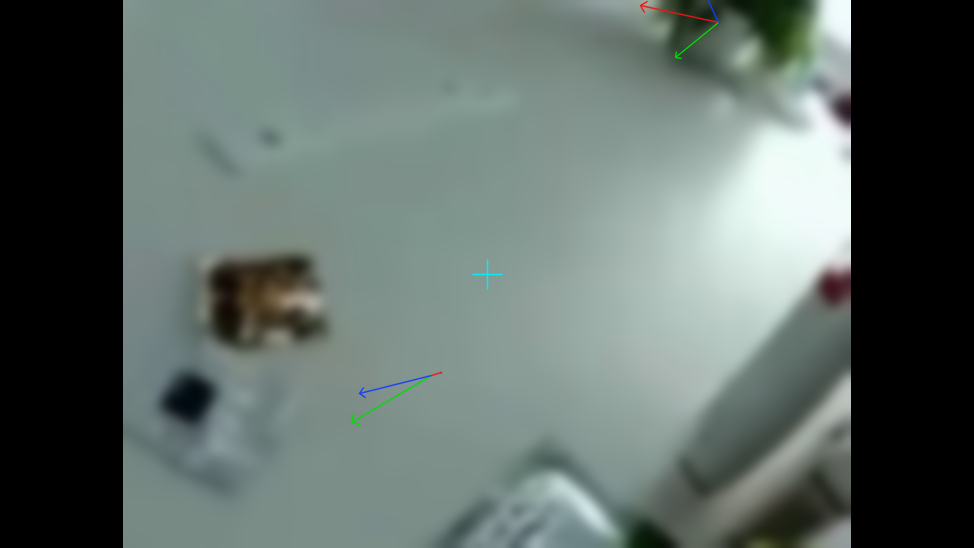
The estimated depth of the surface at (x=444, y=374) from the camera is 283 mm.
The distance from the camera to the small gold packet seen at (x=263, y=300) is 277 mm.
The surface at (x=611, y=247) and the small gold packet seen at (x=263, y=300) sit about 245 mm from each other.
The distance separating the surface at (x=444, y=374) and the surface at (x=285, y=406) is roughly 81 mm.
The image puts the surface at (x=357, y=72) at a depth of 498 mm.
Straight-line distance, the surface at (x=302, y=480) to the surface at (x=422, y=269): 148 mm.
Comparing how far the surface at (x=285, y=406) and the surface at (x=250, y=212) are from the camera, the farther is the surface at (x=250, y=212).
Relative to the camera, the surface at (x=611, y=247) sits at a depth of 412 mm.
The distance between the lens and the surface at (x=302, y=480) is 219 mm.
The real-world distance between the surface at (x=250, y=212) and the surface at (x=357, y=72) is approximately 230 mm.
